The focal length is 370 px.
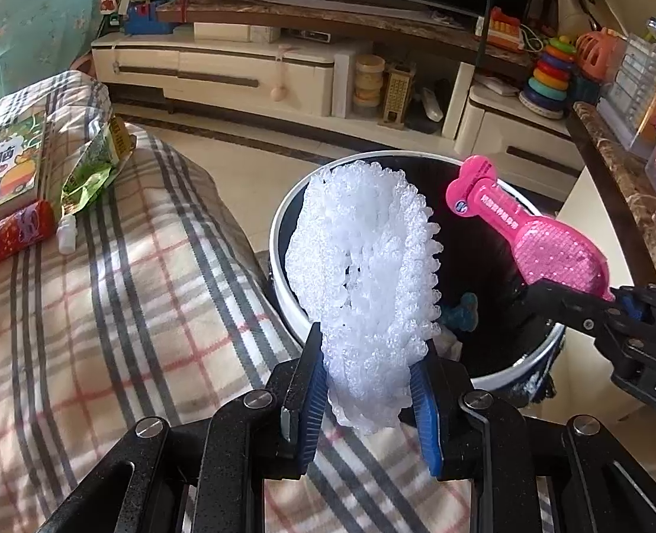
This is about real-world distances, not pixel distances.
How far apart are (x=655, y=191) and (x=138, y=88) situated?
171.0 centimetres

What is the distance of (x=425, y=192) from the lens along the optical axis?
303 mm

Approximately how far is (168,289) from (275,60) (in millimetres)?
1009

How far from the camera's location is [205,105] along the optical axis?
4.022 ft

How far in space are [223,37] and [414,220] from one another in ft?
4.120

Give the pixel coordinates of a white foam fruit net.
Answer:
(367, 277)

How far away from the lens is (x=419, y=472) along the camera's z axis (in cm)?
16.0

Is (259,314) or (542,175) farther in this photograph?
(542,175)

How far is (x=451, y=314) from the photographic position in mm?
330

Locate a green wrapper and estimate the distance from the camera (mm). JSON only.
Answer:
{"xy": [92, 169], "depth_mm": 260}

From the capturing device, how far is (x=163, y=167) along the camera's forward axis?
0.303 metres

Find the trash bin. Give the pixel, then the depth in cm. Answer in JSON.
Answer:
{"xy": [280, 230], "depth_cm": 22.6}

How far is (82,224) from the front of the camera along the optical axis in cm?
24.4

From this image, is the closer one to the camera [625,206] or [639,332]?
[639,332]

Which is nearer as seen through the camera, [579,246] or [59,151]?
[579,246]

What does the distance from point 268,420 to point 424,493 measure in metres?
0.124

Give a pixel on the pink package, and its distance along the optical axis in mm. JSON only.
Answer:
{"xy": [525, 230], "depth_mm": 159}

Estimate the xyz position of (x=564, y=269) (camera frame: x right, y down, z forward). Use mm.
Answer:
(113, 3, 149)

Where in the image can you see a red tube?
(12, 235)

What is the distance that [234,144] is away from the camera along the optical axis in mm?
1178

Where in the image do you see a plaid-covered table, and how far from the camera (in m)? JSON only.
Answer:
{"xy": [87, 353], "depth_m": 0.182}

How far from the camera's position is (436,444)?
0.070 m

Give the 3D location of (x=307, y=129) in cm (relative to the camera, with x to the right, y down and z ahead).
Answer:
(-7.5, -45.7, 117.3)
